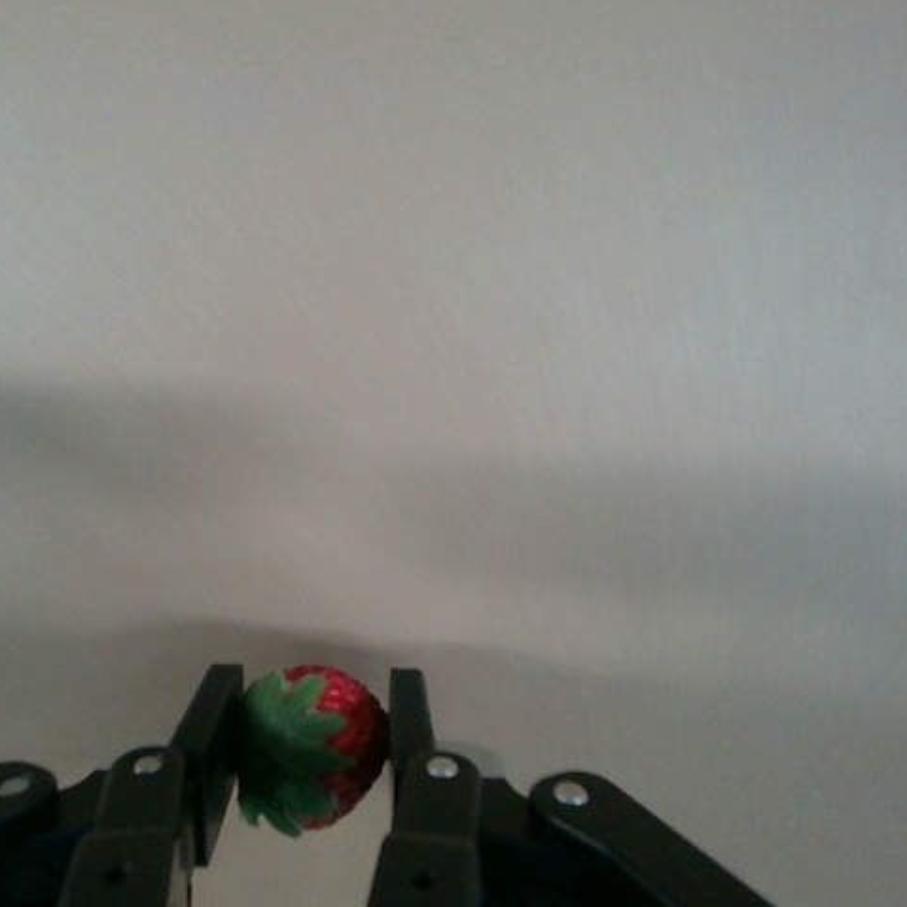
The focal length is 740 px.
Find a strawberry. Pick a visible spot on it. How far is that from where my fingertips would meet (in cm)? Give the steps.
Where the fingertips would meet: pixel (314, 738), depth ~ 16.4 cm
Strawberry: pixel (313, 726), depth ~ 13.6 cm
Ahead = object depth - fingertip depth = 13.6 - 16.4 = -2.8 cm
Right of the fingertips ~ 0.2 cm
Down from the fingertips ~ -1.3 cm
Straight-line distance = sqrt(ahead**2 + right**2 + down**2) = sqrt((-2.8)**2 + 0.2**2 + (-1.3)**2) = 3.1 cm
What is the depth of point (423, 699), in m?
0.147
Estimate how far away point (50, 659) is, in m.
0.186
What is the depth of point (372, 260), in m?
0.176
